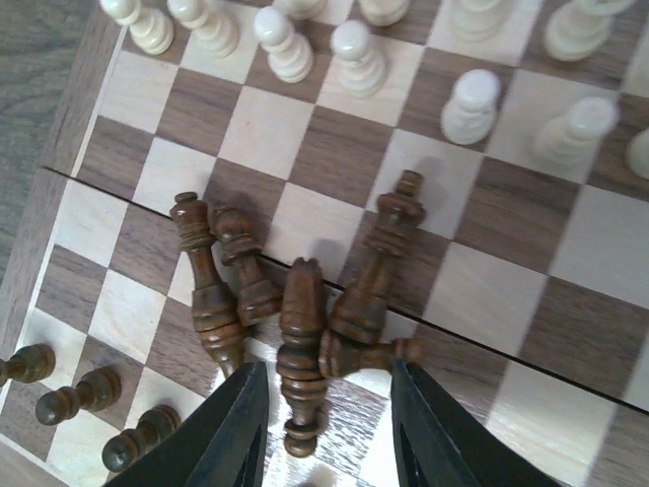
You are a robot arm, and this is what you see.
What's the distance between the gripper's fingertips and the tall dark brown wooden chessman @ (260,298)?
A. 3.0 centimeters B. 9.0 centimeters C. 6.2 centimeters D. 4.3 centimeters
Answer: D
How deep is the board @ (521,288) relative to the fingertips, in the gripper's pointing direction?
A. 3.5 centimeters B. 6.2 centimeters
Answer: A
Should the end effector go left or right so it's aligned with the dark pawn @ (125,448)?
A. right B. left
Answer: B
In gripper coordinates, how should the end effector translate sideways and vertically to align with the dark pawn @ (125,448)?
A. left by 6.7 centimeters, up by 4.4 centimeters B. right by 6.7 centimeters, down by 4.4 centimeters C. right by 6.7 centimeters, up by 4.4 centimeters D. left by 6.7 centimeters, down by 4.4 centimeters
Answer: D
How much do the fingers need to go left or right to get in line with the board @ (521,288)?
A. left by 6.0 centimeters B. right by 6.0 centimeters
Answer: B
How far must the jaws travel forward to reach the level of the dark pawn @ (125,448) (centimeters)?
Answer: 1.6 centimeters
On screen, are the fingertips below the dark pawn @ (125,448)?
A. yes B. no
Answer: B
